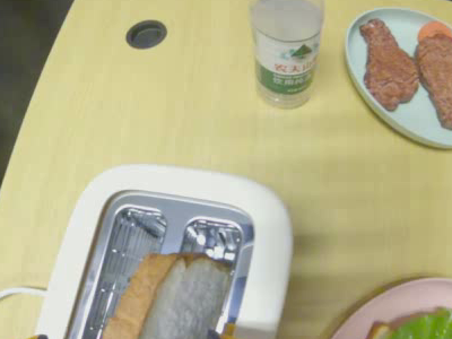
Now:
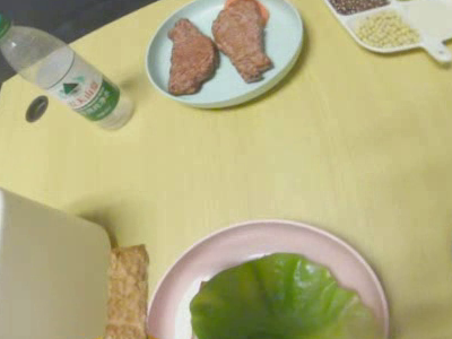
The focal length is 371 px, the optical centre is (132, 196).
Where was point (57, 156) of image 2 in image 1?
[184, 109]
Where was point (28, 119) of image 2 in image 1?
[131, 43]
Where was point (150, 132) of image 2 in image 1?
[325, 129]
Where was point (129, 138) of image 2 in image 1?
[297, 125]
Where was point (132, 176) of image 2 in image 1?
[303, 176]
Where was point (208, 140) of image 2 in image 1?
[397, 168]
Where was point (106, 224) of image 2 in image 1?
hidden
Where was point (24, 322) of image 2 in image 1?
out of view
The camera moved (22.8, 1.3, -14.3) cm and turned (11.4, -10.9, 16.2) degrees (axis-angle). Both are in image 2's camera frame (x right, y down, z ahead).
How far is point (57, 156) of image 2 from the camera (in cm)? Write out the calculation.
Same point in image 1: (184, 109)
Lens distortion: too large to triangulate
Depth ≈ 55.8 cm
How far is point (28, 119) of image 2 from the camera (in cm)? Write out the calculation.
Same point in image 1: (131, 43)
Lens distortion: too large to triangulate
Depth ≈ 66.1 cm
